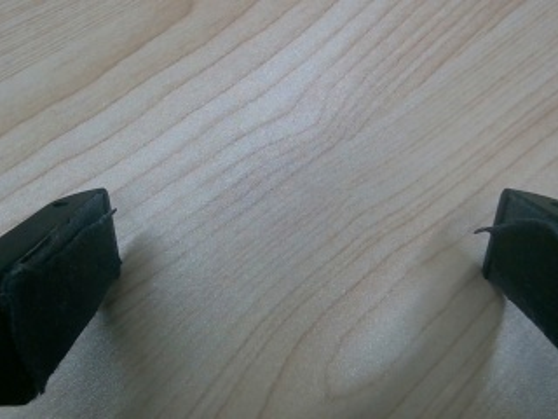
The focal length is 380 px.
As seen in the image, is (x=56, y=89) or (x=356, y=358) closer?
(x=356, y=358)

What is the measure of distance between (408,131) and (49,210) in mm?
95

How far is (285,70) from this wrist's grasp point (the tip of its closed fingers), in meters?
0.047

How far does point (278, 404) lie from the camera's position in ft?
0.277

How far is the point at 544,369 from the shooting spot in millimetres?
89

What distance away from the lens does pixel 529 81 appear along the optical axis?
0.122 metres

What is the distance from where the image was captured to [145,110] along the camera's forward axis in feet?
0.370

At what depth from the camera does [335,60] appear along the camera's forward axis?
12.2 centimetres

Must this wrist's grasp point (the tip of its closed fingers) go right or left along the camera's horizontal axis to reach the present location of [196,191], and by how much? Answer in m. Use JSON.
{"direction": "left", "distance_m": 0.031}

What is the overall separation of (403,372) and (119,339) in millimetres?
67

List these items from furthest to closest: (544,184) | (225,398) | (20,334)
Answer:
(544,184), (225,398), (20,334)

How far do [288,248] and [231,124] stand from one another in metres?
0.041

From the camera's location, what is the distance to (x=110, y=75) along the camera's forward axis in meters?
0.118

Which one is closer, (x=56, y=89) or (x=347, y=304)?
(x=347, y=304)

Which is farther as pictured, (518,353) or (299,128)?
(299,128)

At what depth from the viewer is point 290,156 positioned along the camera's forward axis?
0.356ft

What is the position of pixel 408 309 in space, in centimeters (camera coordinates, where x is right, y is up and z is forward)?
(3.2, -2.5, 9.4)

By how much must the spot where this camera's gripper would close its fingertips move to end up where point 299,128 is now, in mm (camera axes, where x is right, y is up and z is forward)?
(-2, 26, 0)

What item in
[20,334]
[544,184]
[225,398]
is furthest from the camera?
[544,184]

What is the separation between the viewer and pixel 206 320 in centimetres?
9.1

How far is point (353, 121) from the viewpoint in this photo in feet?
0.373

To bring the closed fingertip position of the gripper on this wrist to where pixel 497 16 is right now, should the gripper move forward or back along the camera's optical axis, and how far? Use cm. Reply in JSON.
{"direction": "forward", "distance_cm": 2.1}

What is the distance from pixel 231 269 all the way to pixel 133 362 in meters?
0.031

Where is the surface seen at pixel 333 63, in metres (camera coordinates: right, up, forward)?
(0.018, 0.047, 0.122)

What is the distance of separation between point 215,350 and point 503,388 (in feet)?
0.220

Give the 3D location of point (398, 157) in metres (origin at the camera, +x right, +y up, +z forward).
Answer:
(0.034, 0.015, 0.110)
